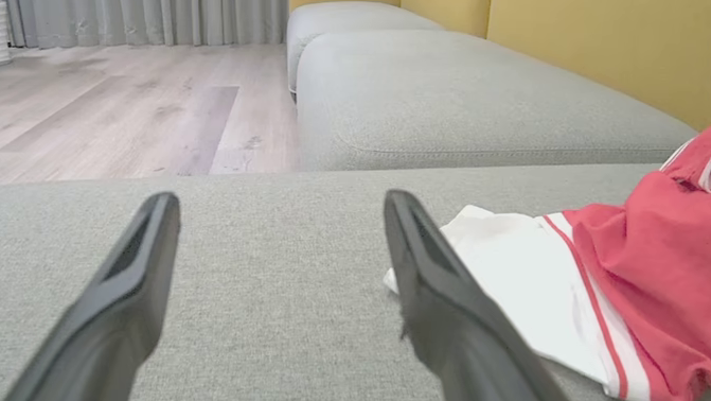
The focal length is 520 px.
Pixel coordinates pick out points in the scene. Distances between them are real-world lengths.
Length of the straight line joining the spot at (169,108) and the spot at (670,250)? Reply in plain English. Roughly 196.8 cm in a straight line.
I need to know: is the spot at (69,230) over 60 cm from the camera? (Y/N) N
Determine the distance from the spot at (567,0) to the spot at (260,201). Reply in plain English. It comes to 108.1 cm.
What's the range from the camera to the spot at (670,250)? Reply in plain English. Estimated at 28.5 cm.
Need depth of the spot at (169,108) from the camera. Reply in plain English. Maybe 198.8 cm.
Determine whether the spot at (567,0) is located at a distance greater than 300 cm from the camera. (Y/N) N
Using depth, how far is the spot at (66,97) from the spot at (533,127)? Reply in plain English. Approximately 208.7 cm.
